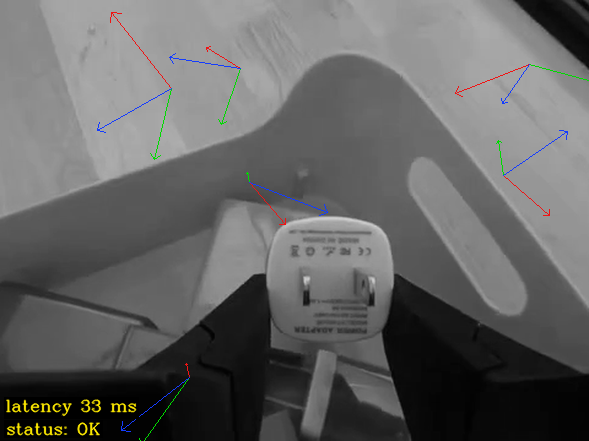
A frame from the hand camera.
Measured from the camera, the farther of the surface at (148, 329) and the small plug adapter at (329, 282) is the surface at (148, 329).
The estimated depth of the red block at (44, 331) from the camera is 5 inches.
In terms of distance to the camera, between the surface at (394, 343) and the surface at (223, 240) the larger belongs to the surface at (223, 240).
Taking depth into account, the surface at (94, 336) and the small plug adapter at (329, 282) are 4 inches apart.
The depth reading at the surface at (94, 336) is 5 inches.
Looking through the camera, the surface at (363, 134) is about 6 inches away.
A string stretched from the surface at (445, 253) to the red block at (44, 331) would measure 6 inches.
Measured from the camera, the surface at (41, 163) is 8 inches away.
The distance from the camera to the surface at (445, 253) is 5 inches.
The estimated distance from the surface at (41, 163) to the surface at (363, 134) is 6 inches.
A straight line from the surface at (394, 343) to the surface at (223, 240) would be 3 inches long.
